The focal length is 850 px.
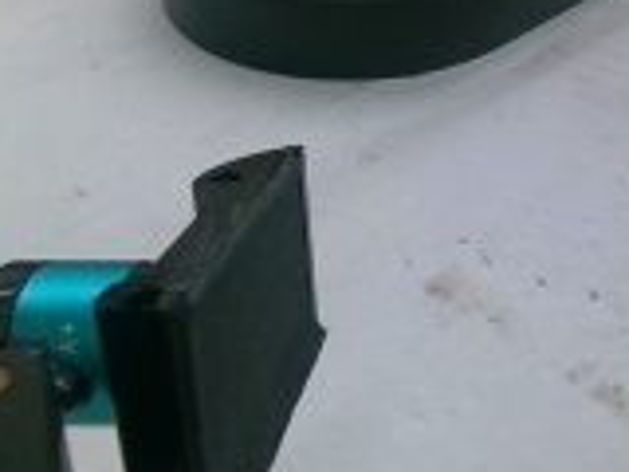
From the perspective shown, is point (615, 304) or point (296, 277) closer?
point (296, 277)

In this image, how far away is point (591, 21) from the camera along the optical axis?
12.43 inches

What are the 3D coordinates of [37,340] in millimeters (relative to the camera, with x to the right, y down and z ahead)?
(-26, 10, 90)

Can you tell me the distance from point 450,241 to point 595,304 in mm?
43

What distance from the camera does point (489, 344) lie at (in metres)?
0.198

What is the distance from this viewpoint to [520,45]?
30.4cm

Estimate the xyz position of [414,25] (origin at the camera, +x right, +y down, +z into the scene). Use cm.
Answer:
(3.4, -7.0, 28.0)

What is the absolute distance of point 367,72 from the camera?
28.9 cm

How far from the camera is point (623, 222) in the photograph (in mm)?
227

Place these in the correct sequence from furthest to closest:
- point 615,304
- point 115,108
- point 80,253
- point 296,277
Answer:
point 115,108 → point 80,253 → point 615,304 → point 296,277

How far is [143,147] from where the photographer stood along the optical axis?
0.884ft

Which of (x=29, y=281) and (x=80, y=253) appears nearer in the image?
(x=29, y=281)

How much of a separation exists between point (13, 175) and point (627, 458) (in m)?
0.186

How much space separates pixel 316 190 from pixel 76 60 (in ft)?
0.372

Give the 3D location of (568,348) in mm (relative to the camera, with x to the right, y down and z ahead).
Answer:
(60, 27, 195)

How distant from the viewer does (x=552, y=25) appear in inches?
12.34

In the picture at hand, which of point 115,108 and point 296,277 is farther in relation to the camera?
point 115,108

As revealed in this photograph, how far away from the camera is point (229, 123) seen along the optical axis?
0.908ft

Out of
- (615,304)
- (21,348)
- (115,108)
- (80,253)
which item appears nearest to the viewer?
(21,348)

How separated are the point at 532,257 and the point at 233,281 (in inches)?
5.74

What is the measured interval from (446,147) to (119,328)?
191mm

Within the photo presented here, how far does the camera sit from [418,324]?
0.673 feet

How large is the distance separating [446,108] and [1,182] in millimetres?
132
